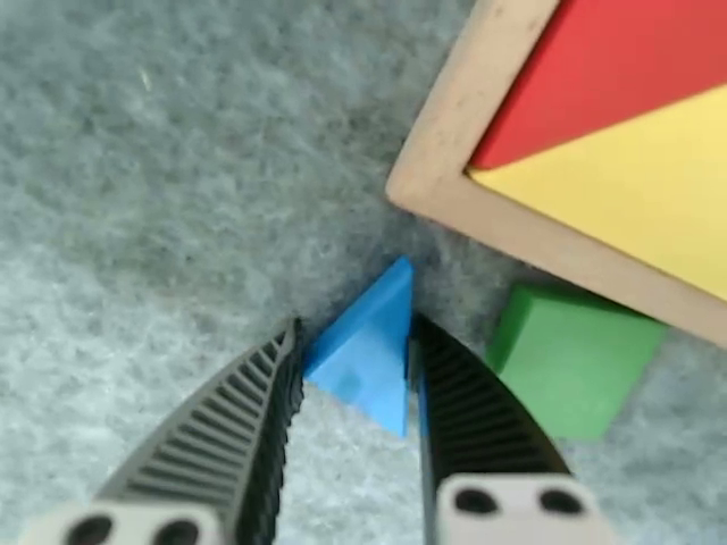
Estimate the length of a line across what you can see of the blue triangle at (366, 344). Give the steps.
True size: about 2.2 cm
Edges: (313, 342), (407, 347)
Size in pixels = sqrt((407 - 313)^2 + (347 - 342)^2) = 94 px
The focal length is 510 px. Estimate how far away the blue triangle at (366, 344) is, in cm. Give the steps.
Depth = focal length * true size / size in pixels = 510 * 2.2 / 94 = 11.9 cm
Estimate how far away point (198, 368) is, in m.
0.119
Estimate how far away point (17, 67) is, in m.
0.087
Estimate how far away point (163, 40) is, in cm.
8.7
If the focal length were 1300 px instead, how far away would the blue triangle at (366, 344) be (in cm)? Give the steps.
Depth = focal length * true size / size in pixels = 1300 * 2.2 / 94 = 30.4 cm
